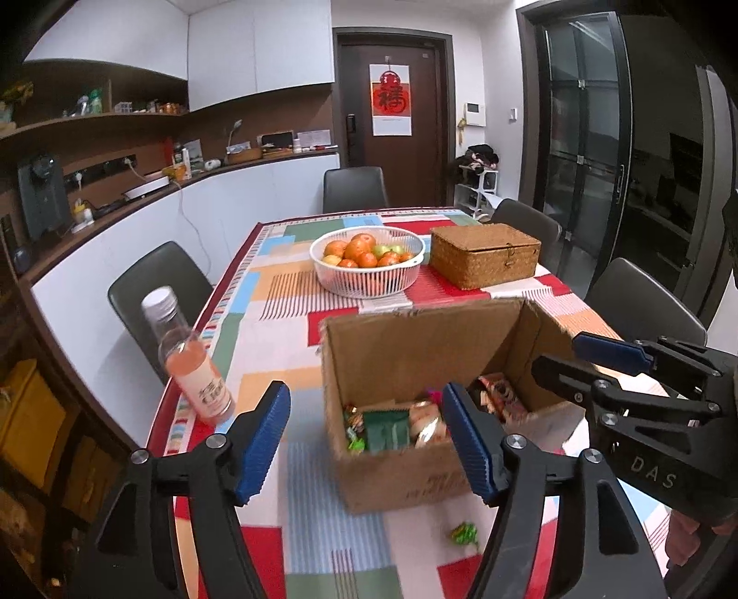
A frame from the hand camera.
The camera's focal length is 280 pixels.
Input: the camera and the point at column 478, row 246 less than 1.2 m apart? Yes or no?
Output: yes
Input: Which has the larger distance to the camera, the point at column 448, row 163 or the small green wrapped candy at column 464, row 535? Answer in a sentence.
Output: In this photo, of the point at column 448, row 163 and the small green wrapped candy at column 464, row 535, the more distant one is the point at column 448, row 163.
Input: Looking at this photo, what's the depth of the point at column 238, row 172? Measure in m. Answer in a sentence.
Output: The range from the camera to the point at column 238, row 172 is 1.639 m.
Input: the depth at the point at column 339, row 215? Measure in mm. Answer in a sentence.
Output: The point at column 339, row 215 sits 1123 mm from the camera.
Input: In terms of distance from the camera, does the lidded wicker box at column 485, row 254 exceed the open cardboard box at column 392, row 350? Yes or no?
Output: yes
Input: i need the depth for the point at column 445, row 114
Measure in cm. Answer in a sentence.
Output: In this image, the depth of the point at column 445, row 114 is roughly 187.2 cm.
